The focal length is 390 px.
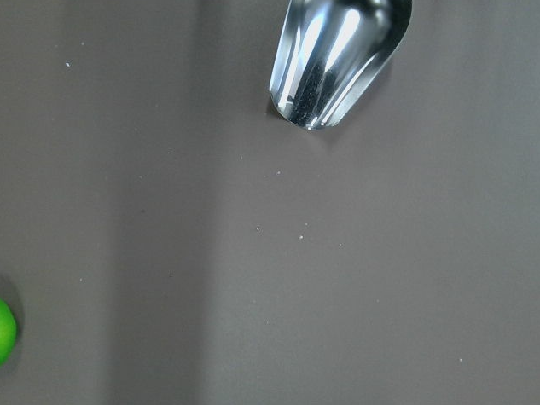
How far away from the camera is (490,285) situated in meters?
0.37

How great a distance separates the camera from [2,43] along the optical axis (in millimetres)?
352

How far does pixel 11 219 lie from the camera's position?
0.36 metres

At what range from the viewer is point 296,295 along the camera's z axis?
366 mm

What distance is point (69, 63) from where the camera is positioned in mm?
353

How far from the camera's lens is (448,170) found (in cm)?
36.0

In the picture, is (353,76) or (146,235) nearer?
(353,76)

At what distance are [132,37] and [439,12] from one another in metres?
0.28

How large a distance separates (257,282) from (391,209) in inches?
5.56

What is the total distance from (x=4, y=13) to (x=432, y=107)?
39.3 cm

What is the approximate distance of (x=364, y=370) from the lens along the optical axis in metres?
0.37

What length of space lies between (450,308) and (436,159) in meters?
0.14

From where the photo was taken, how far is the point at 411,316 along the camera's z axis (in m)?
0.37

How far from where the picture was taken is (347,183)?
0.36 meters

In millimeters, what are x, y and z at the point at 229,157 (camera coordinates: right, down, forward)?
(-37, -41, 358)

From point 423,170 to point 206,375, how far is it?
276 mm

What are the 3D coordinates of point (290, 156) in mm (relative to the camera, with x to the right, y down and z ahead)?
(19, -42, 358)

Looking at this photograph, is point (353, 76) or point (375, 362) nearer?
point (353, 76)

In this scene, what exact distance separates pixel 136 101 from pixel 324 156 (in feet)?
0.58

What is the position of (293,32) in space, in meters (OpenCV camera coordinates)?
(0.020, -0.141, 0.326)

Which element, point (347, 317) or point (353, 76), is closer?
point (353, 76)
